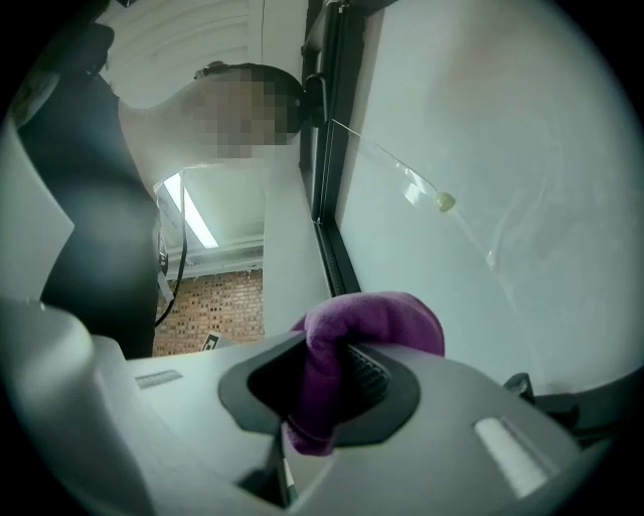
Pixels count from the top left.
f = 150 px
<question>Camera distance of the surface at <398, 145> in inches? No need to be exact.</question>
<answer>10 in</answer>
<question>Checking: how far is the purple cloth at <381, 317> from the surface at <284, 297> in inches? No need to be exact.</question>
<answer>23 in</answer>
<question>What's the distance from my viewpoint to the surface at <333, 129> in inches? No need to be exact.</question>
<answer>17 in</answer>
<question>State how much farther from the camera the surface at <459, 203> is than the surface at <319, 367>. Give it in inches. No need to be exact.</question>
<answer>4 in</answer>
